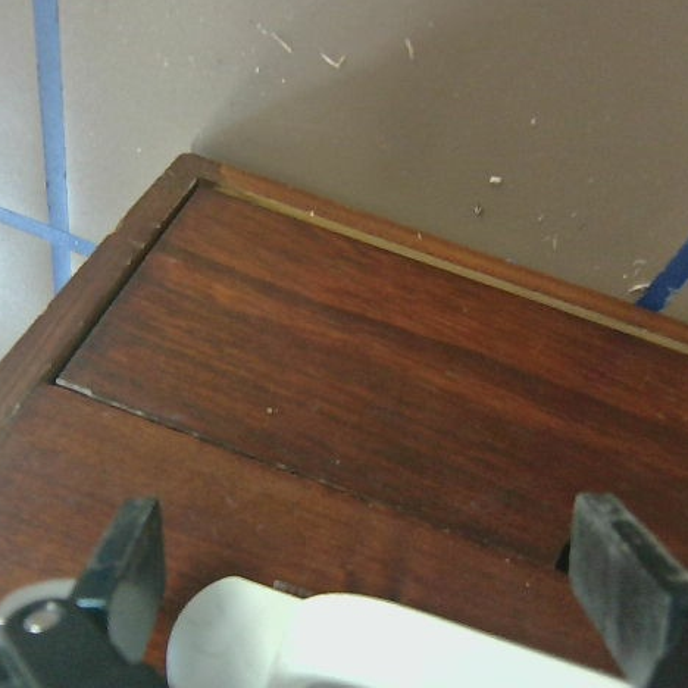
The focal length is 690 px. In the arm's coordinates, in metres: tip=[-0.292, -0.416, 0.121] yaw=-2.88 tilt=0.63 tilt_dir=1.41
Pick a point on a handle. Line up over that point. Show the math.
Handle: at (321, 635)
Spot straight below the gripper: (454, 206)
Offset right in the image ≈ -0.004 m
Offset up in the image ≈ -0.018 m
Image right, in the arm's axes = (cos(yaw), sin(yaw)) = (cos(-2.88), sin(-2.88)) = (-0.966, -0.259)
Image up, in the arm's axes = (-sin(yaw), cos(yaw)) = (0.259, -0.966)
Move = offset right × image right + offset up × image up = -0.004 × (-0.966, -0.259) + (-0.018) × (0.259, -0.966) = (-0.001, 0.018) m
Target = tip + move = (-0.292, -0.416) + (-0.001, 0.018) = (-0.293, -0.398) m
Distance to move = √((-0.001)² + 0.018²) = 0.018 m
Lined up before the move (within 0.02 m)? 0.018 < 0.02, so yes
